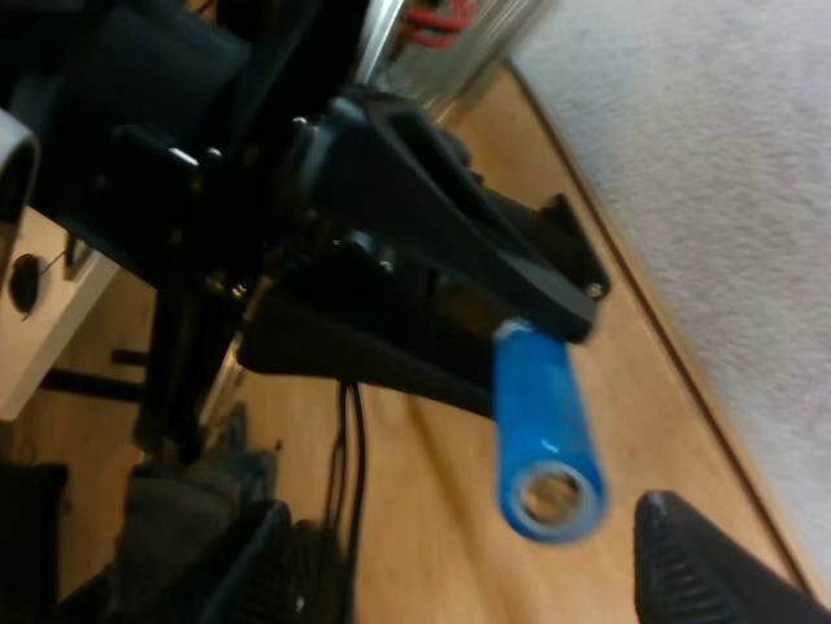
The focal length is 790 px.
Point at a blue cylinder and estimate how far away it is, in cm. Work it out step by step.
Location: (552, 493)
Endpoints: (497, 433), (587, 428)
Span in the image = sqrt((587 - 497)^2 + (433 - 428)^2) = 90 px
Real span: about 1.6 cm
Depth = focal length * real span / span in the image = 790 * 1.6 / 90 = 14.0 cm
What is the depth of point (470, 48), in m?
0.564
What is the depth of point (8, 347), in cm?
132.6
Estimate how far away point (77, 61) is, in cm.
17.1
